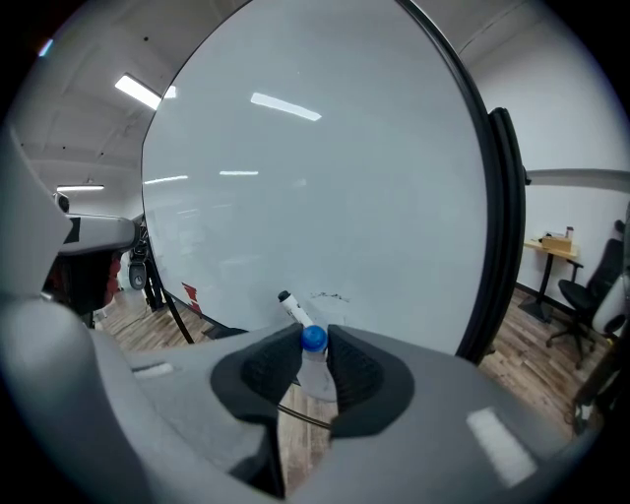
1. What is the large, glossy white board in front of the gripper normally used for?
writing and drawing
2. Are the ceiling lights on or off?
on
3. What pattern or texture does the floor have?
wood-plank grain
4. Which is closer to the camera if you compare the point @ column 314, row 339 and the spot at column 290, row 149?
point @ column 314, row 339
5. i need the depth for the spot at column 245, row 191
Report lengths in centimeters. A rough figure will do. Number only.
19
